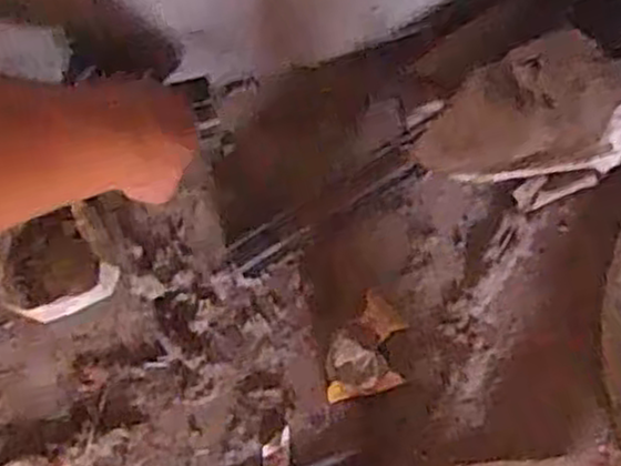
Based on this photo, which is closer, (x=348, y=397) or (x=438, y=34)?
(x=348, y=397)

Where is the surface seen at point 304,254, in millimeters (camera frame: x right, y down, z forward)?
(-5, 17, 669)

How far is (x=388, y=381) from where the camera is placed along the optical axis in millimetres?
620

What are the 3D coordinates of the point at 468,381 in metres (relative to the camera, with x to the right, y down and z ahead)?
(0.119, 0.111, 0.638)

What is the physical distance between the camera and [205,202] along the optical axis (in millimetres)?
687

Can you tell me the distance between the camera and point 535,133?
2.060ft

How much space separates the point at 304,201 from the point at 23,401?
265 mm

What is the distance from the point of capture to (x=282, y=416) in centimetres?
64.0

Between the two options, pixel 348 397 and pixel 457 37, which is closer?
pixel 348 397

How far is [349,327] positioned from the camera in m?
0.645

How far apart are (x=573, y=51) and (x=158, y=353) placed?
0.399 metres

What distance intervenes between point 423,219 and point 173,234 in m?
0.200

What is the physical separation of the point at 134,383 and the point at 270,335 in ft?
0.361

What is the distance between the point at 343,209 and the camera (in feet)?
2.162

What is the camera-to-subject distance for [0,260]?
648 millimetres

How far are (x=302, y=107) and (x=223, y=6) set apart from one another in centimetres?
13.9

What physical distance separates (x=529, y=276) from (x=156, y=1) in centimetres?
34.8

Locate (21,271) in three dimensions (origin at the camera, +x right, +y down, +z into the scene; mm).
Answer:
(-222, 29, 646)

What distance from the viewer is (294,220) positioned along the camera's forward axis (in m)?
0.660

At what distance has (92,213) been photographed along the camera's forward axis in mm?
657
